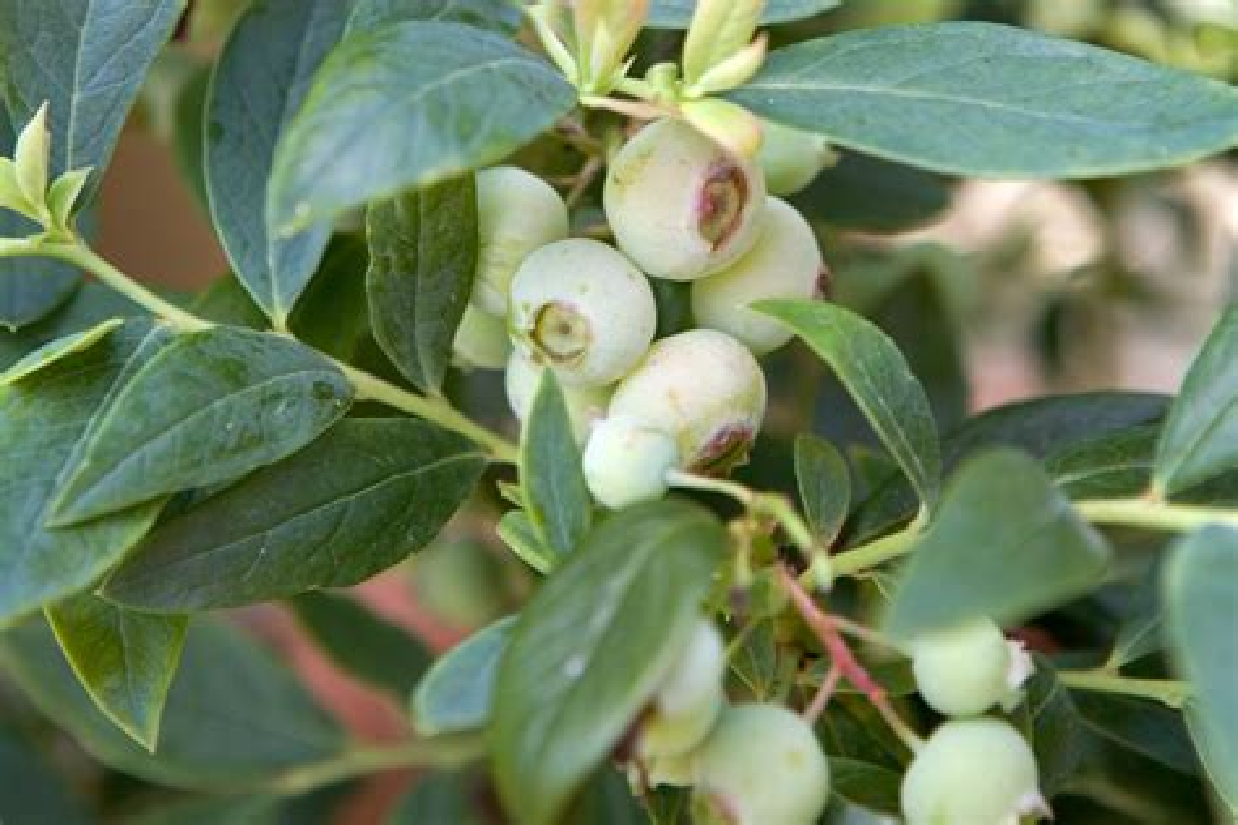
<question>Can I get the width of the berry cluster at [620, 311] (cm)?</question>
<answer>Approximately 3.1 cm.</answer>
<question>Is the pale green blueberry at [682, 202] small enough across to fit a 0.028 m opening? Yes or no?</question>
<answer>yes</answer>
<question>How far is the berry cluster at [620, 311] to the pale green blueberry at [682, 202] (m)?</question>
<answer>Best guess: 0.011 m.</answer>
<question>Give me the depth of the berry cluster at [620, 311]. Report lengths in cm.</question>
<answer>I'd say 21.1 cm.</answer>
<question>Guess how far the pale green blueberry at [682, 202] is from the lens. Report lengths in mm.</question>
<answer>Looks like 207 mm.</answer>
